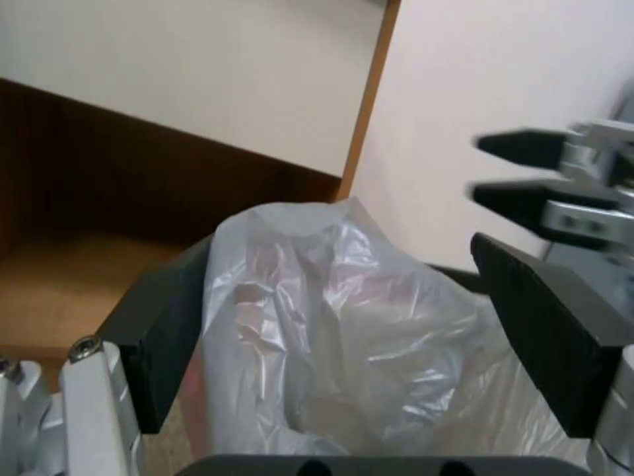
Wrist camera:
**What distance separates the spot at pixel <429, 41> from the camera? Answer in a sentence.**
It's about 26.0 inches away.

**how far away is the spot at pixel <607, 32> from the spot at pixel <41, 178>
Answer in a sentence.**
My estimate is 46.1 inches.

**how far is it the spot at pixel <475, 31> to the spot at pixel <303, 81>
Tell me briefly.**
Around 21.8 inches, point to point.

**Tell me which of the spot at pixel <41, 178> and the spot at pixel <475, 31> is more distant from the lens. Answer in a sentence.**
The spot at pixel <475, 31>, it's more distant.

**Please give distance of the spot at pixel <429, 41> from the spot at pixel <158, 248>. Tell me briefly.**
About 23.5 inches, straight-line.

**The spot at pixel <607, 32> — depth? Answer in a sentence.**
I'd estimate 30.0 inches.

